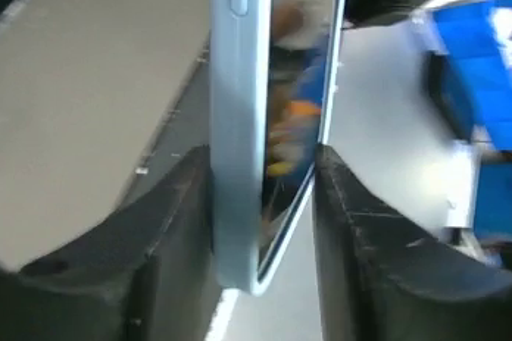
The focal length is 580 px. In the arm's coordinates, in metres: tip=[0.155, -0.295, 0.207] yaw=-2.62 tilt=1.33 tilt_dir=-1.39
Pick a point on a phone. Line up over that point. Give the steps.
Phone: at (287, 63)
Spot straight below the gripper: (261, 160)
Gap right in the image ≈ -0.003 m
Gap up in the image ≈ 0.023 m
Image right, in the arm's axes = (cos(yaw), sin(yaw)) = (cos(-2.62), sin(-2.62)) = (-0.867, -0.498)
Image up, in the arm's axes = (-sin(yaw), cos(yaw)) = (0.498, -0.867)
Move = gap right × image right + gap up × image up = -0.003 × (-0.867, -0.498) + 0.023 × (0.498, -0.867) = (0.014, -0.018) m
Target = tip + move = (0.155, -0.295) + (0.014, -0.018) = (0.169, -0.313) m
Distance to move = √(0.014² + (-0.018)²) = 0.023 m
Lined up before moving (within 0.02 m)? 0.023 ≥ 0.02, so no
